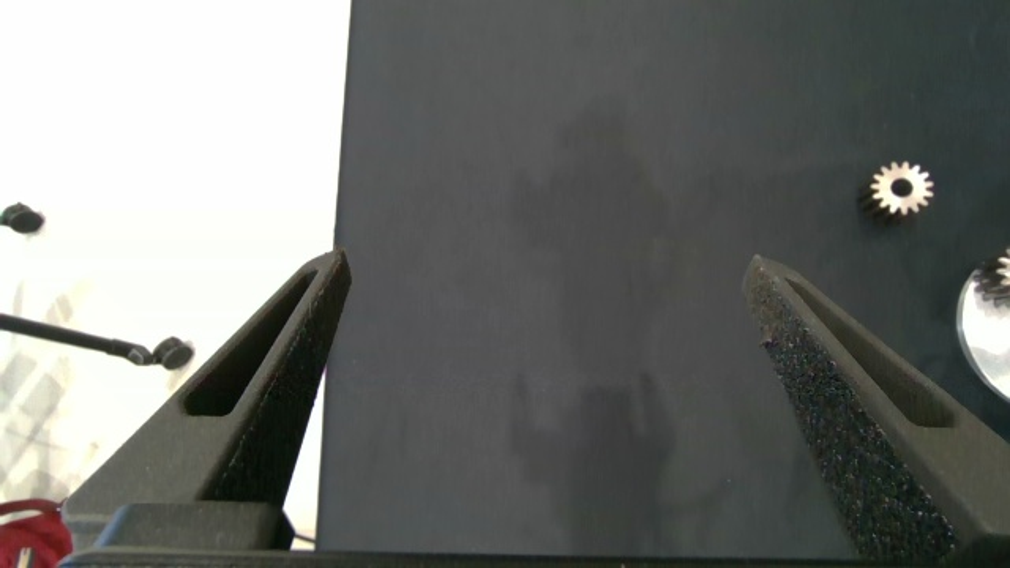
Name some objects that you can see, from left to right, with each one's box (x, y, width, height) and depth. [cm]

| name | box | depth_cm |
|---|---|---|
| metal gear | [862, 161, 71, 60] | 39.9 |
| round silver metal plate | [956, 276, 54, 125] | 38.2 |
| metal gear | [974, 246, 36, 60] | 37.9 |

